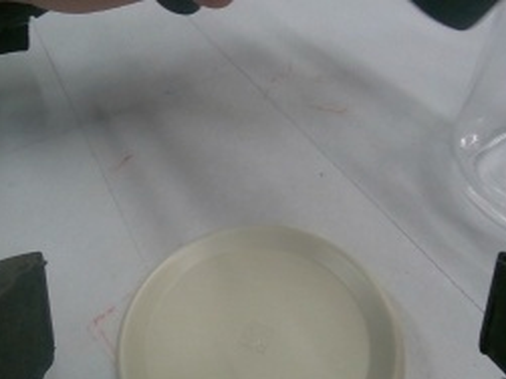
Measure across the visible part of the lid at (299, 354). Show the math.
True span ≈ 7.8 cm
Opposite edges: (119, 354), (402, 354)
Apparent span = 402 - 119 = 283 px
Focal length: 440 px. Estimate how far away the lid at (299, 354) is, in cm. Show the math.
Distance from the camera = focal length * true span / apparent span = 440 * 7.8 / 283 = 12.1 cm
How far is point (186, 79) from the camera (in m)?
0.244
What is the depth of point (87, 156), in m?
0.211
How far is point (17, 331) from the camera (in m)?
0.074
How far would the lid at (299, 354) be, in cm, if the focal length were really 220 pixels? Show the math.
Distance from the camera = focal length * true span / apparent span = 220 * 7.8 / 283 = 6.1 cm
